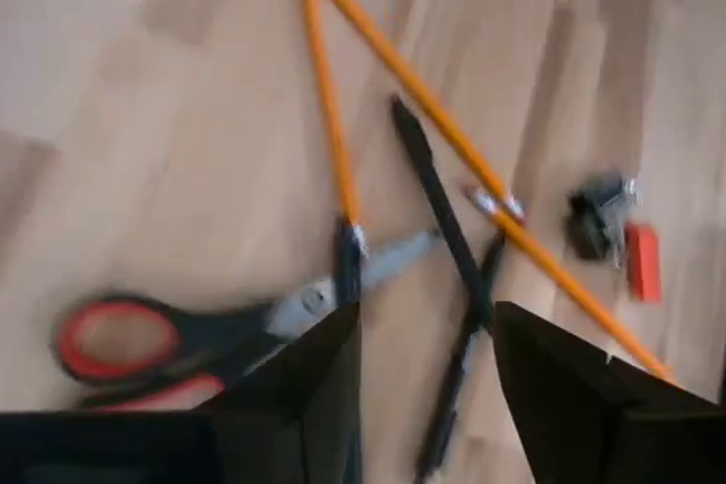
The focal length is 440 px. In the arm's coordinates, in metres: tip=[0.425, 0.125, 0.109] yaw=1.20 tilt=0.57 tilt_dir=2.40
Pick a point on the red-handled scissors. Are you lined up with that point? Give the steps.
Red-handled scissors: pixel (211, 338)
Going straight down, the gripper lands at: (361, 320)
Error right in the image ~ -0.069 m
Error up in the image ~ -0.008 m
Image right, in the arm's axes = (cos(yaw), sin(yaw)) = (cos(1.20), sin(1.20)) = (0.362, 0.932)
Image up, in the arm's axes = (-sin(yaw), cos(yaw)) = (-0.932, 0.362)
Move = error right * image right + error up * image up = -0.069 * (0.362, 0.932) + (-0.008) * (-0.932, 0.362) = (-0.018, -0.067) m
New position = tip + move = (0.425, 0.125) + (-0.018, -0.067) = (0.407, 0.058) m
Length of the move = sqrt((-0.018)**2 + (-0.067)**2) = 0.069 m
Lined up (within 0.02 m)? 0.069 >= 0.02, so no
